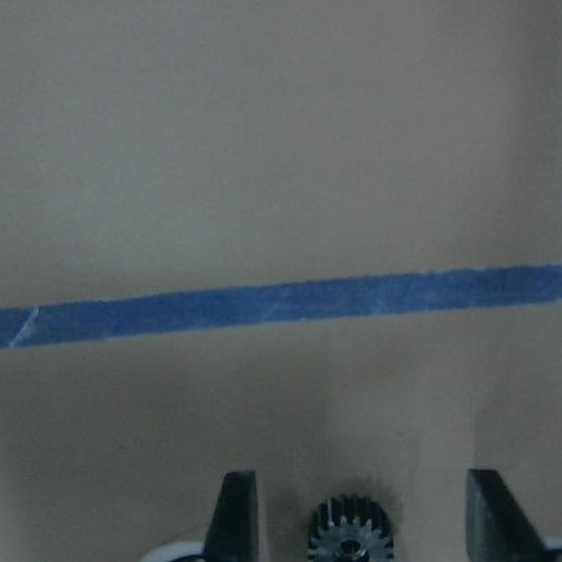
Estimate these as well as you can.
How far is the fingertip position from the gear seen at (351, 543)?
14 millimetres.

